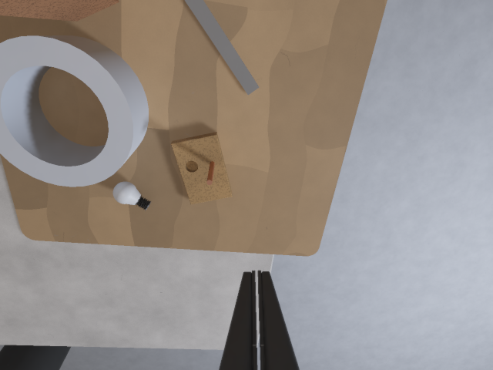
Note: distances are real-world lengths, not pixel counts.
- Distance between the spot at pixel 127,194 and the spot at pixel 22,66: 13 cm
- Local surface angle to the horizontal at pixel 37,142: 90 degrees
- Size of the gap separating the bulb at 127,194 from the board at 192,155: 4 cm
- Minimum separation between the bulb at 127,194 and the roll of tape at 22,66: 2 cm
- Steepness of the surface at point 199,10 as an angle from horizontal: 0 degrees
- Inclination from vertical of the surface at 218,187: 90 degrees
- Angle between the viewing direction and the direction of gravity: 27 degrees
